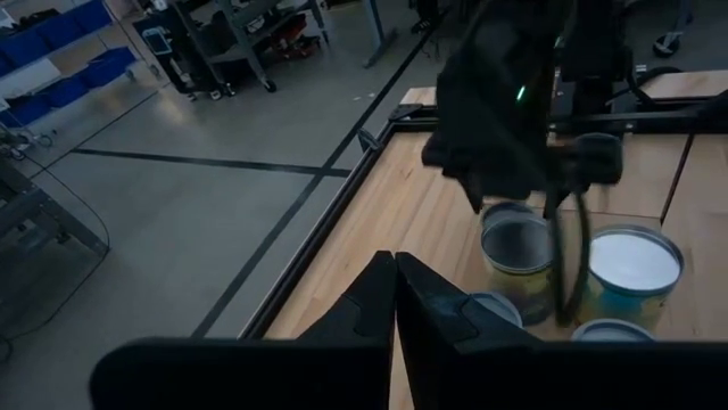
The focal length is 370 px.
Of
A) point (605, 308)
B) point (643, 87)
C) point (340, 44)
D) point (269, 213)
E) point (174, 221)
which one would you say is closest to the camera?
point (605, 308)

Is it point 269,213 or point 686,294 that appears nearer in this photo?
point 686,294

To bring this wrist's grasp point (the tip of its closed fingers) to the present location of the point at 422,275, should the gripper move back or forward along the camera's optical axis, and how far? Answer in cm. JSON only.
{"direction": "back", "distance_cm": 2.2}

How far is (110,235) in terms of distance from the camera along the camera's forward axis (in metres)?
2.70

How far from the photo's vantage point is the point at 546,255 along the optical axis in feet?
1.06

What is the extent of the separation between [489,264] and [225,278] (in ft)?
6.30

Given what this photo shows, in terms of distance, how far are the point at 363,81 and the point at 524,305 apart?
333.2cm

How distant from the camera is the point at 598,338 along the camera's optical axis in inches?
10.72

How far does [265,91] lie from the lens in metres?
3.97

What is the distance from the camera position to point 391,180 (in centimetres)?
70.7

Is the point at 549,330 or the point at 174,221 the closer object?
the point at 549,330

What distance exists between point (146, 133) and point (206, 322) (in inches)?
122.64

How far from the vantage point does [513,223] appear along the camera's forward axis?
35.6 centimetres

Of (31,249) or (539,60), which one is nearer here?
(539,60)

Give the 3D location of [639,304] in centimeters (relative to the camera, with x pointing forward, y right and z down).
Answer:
(28.4, 21.3, 7.5)

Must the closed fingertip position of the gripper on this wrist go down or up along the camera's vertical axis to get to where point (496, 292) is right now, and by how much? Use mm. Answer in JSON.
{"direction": "down", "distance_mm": 63}

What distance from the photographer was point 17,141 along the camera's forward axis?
436.3cm

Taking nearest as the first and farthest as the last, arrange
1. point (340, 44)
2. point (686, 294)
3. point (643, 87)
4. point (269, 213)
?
point (686, 294), point (643, 87), point (269, 213), point (340, 44)

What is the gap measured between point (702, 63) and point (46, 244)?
14.892 feet

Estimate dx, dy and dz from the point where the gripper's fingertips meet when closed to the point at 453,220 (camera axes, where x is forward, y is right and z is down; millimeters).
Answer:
(477, 128, 0)

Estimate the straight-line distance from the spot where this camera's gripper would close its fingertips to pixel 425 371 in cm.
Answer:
3.9

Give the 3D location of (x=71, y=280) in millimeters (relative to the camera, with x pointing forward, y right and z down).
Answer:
(2421, -1965, 481)

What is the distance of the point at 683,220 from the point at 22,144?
6063 mm

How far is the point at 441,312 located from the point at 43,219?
3.23 m

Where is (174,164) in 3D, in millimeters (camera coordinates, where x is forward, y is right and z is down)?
(3291, -1725, -393)

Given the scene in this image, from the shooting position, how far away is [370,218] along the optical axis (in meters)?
0.65

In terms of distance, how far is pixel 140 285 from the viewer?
2181 millimetres
